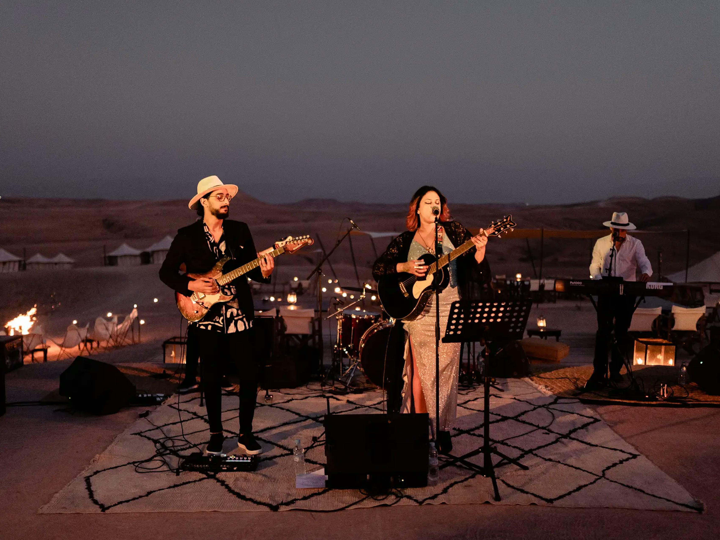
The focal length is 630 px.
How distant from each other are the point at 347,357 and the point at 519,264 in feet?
107

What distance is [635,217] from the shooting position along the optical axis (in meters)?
62.4

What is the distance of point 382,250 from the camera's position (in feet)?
138

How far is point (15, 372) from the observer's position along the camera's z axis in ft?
28.8

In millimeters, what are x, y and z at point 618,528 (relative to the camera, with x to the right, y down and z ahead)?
(1483, 1481, 3560)

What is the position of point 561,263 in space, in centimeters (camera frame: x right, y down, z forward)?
(1349, -45, 4165)

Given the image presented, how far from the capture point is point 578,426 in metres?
5.64

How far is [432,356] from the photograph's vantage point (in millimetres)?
4629

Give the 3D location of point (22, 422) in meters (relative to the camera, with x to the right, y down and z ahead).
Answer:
(-3.18, 1.44, 5.99)

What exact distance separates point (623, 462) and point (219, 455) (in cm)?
300

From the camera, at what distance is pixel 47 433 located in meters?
5.62

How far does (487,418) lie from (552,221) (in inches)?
2373

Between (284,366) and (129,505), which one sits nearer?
(129,505)

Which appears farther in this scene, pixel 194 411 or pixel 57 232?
pixel 57 232

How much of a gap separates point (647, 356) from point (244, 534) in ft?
20.5

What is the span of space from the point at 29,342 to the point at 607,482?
10635 millimetres

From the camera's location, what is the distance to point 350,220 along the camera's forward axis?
5.89 m

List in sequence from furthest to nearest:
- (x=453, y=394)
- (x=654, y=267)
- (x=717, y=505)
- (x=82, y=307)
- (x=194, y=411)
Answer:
(x=654, y=267)
(x=82, y=307)
(x=194, y=411)
(x=453, y=394)
(x=717, y=505)

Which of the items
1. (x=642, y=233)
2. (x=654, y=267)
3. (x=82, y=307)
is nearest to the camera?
(x=642, y=233)

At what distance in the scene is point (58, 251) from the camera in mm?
47353

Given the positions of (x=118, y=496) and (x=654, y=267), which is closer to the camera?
(x=118, y=496)

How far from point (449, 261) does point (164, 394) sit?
4.17m

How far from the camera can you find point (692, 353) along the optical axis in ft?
34.1
